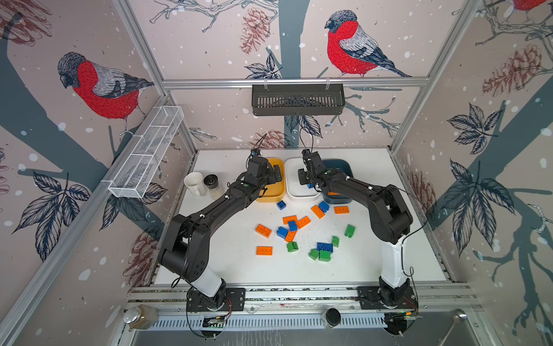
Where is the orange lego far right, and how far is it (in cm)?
(337, 210), 97.2 cm
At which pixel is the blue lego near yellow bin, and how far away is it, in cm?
(281, 204), 97.9 cm
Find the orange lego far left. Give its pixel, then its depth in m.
(263, 230), 0.905 m
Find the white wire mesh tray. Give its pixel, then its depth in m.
(147, 146), 0.811 m
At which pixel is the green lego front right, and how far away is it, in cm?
(325, 255), 83.6 cm
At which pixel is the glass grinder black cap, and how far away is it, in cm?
(211, 180), 95.1 cm
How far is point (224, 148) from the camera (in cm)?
127.4
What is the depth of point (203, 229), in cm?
45.8
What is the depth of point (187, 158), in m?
1.241
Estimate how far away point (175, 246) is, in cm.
45.9
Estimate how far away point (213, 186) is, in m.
0.931
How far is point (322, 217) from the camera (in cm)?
95.7
